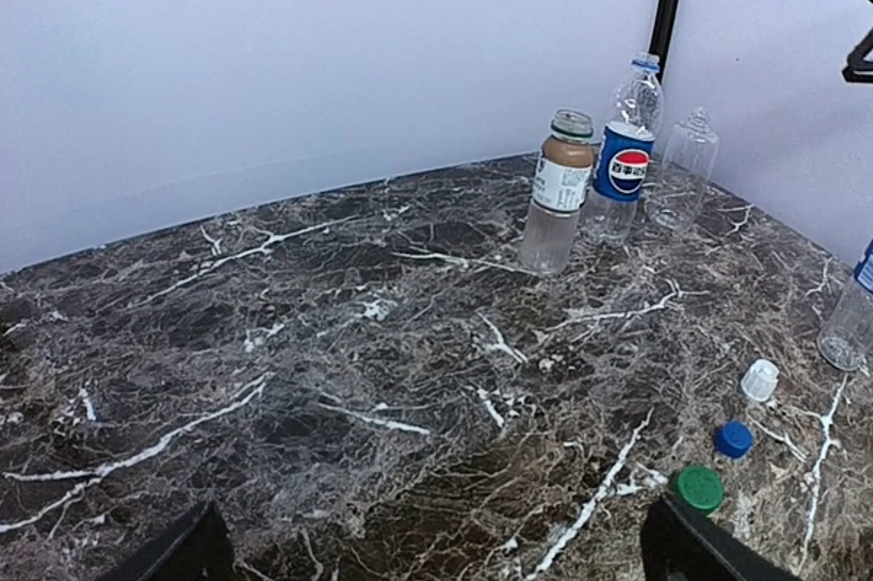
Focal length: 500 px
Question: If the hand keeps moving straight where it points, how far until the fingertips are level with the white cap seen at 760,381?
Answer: approximately 23.5 cm

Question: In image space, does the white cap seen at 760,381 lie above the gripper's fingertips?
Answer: yes

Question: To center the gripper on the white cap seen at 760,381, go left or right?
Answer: right

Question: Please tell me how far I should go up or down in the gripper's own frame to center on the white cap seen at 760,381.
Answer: down: 15.6 cm

